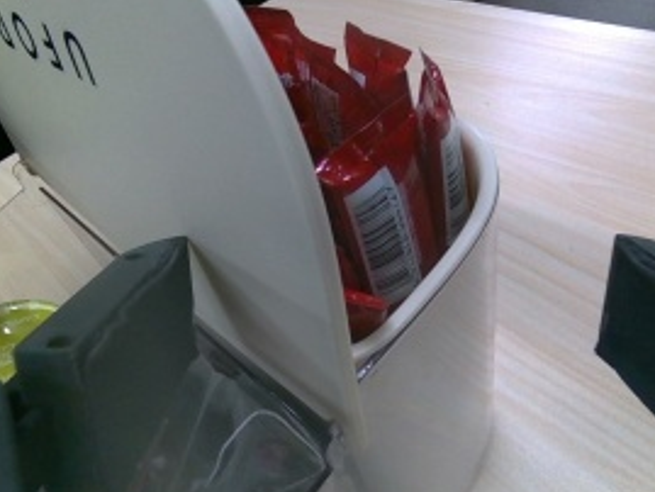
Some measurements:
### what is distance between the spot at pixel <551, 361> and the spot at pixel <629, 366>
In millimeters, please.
Roughly 150 millimeters.

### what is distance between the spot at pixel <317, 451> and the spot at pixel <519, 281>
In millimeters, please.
Roughly 181 millimeters.

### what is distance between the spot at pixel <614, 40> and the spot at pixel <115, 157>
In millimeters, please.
Roughly 402 millimeters.

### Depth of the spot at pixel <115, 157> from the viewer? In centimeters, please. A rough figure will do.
Its depth is about 9 centimeters.

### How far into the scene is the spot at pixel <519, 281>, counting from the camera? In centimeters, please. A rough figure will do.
The camera is 26 centimeters from the spot at pixel <519, 281>.

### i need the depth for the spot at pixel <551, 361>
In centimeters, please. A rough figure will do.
23 centimeters, roughly.

